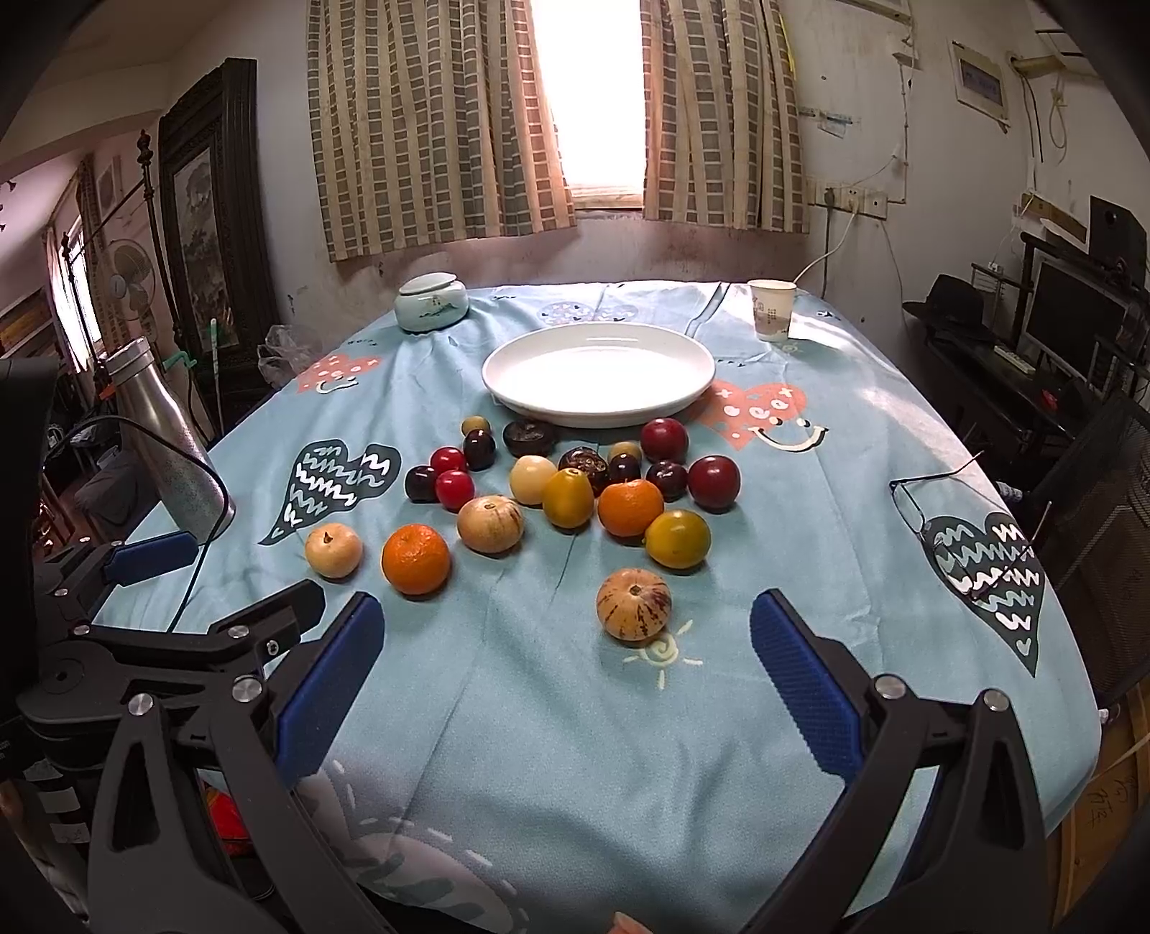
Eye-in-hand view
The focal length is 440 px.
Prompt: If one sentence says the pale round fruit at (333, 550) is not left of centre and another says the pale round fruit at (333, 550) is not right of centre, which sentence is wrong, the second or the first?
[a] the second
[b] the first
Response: b

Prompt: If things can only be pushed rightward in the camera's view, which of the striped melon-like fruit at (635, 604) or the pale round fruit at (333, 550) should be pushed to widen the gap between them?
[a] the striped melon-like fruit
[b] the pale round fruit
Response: a

